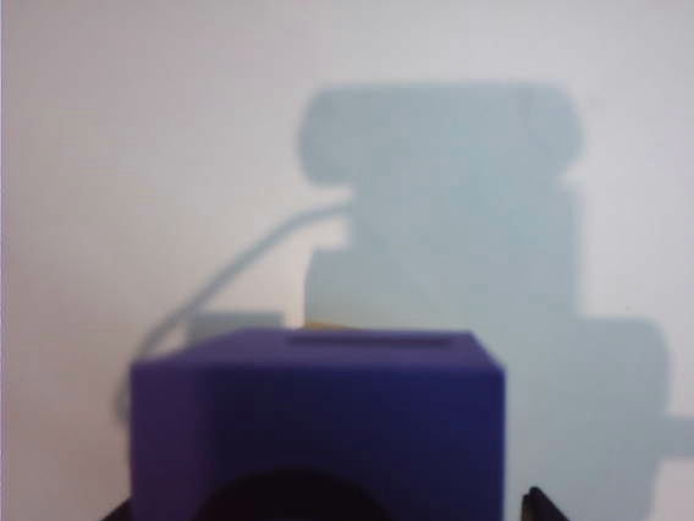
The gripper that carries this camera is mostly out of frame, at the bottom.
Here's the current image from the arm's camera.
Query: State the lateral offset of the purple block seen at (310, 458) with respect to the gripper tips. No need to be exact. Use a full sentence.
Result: Centering the tool tip on the purple block seen at (310, 458) calls for a sideways translation of 3 mm to the left.
